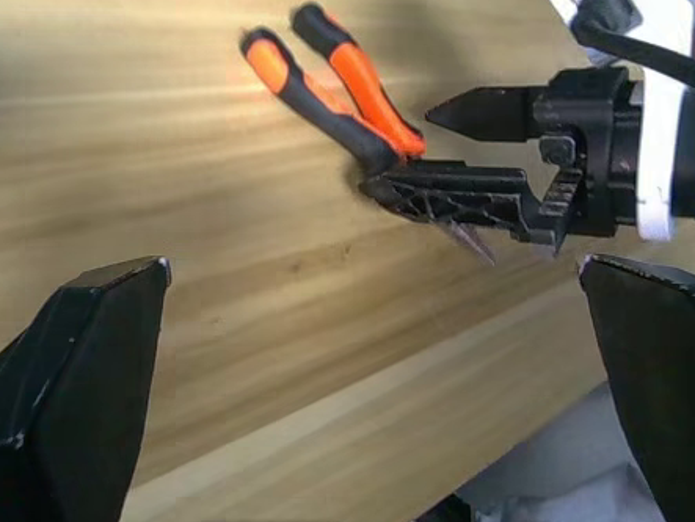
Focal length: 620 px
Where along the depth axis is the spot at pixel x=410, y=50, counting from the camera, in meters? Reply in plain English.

Looks like 0.340 meters.

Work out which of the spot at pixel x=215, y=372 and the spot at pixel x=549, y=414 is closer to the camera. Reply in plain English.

The spot at pixel x=215, y=372 is closer.

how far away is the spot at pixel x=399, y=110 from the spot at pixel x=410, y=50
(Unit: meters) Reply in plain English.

Approximately 0.047 meters.

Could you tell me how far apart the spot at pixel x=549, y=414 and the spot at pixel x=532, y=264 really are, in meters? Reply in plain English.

I'd say 0.077 meters.

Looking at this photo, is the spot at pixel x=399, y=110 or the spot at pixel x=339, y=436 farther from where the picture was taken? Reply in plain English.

The more distant is the spot at pixel x=399, y=110.

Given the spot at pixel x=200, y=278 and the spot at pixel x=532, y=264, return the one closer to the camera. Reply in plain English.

Going with the spot at pixel x=200, y=278.

